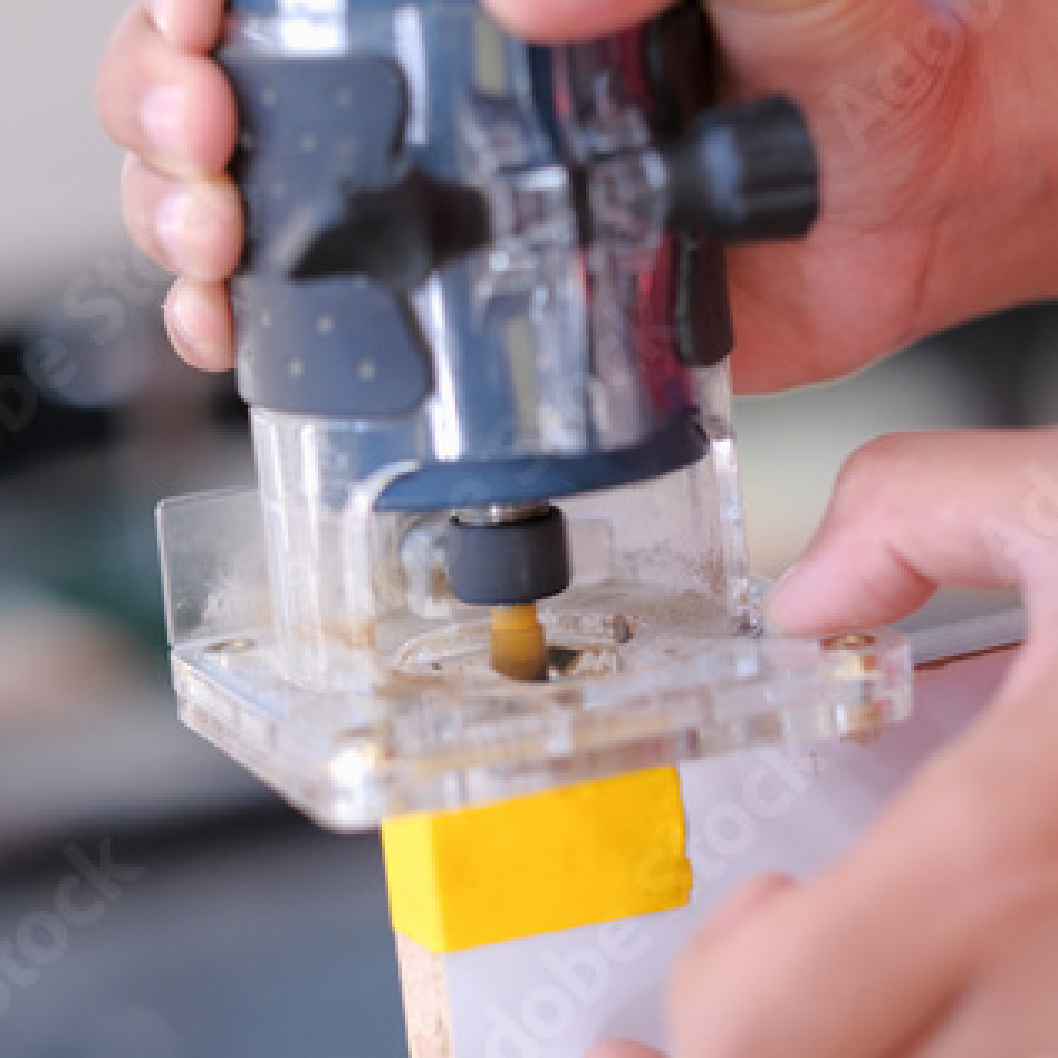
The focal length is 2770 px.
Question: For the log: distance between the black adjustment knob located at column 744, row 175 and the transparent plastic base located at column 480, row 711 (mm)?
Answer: 78

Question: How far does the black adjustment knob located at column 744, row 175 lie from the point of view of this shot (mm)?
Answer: 353

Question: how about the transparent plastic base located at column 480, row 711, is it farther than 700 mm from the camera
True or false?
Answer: False.

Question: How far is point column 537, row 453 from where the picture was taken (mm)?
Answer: 361

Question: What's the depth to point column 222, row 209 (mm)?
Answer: 377

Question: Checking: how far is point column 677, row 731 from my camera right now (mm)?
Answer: 361

